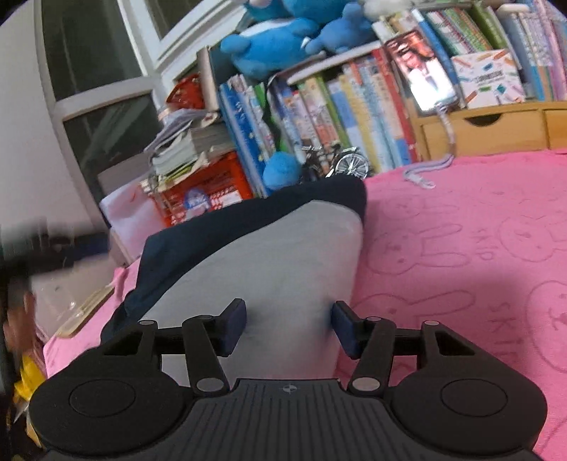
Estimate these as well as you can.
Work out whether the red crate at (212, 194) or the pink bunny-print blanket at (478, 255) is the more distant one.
the red crate

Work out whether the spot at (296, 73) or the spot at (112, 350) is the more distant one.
the spot at (296, 73)

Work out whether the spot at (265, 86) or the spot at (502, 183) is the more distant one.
the spot at (265, 86)

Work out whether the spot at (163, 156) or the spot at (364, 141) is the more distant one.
the spot at (163, 156)

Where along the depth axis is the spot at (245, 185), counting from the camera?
564 millimetres

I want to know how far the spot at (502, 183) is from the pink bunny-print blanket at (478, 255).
162 millimetres

